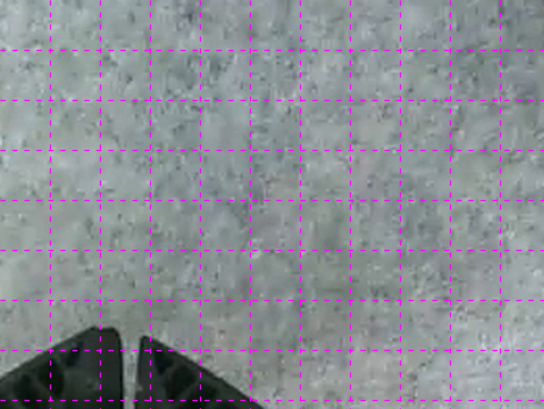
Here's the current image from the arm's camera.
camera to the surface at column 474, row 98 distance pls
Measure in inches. Close to 8.1 in.
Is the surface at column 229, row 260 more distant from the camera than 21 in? no
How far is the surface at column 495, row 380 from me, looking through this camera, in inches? The depth is 9.3 in.
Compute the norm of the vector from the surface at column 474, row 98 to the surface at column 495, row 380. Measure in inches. About 2.9 in apart.
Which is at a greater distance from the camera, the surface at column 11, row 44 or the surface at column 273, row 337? That's the surface at column 273, row 337.
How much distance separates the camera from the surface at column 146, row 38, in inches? I'd estimate 7.7 in.
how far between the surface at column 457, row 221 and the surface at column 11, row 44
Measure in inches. Around 4.2 in, point to point.
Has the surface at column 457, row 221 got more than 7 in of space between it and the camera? yes
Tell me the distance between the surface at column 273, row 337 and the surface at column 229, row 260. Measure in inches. I get 0.9 in.
